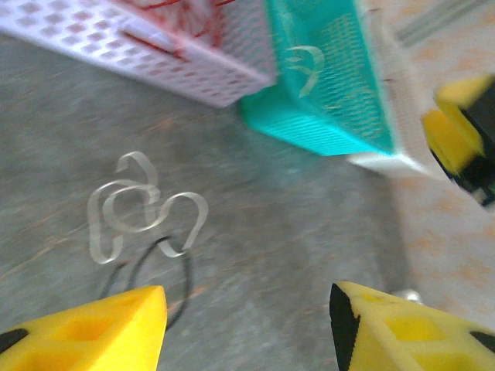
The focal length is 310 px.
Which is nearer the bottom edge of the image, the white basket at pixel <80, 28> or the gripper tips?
the gripper tips
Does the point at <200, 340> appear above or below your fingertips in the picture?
below
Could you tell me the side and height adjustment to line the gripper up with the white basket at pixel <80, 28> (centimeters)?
13.0 centimetres left, 8.0 centimetres up
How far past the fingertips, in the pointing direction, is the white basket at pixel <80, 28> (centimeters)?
19.1 centimetres
